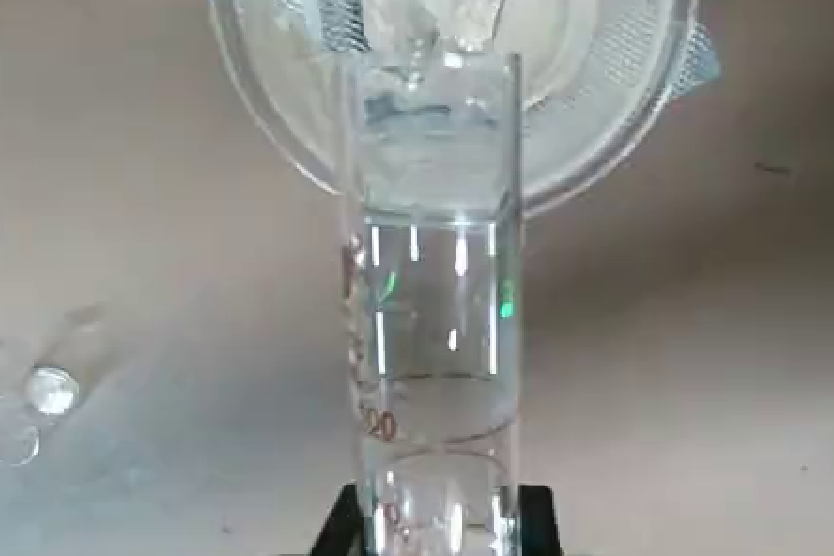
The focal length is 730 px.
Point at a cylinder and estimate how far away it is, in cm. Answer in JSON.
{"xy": [432, 136], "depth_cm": 12.3}
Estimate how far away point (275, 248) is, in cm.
40.6
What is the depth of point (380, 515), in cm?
13.5
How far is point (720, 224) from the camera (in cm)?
40.8
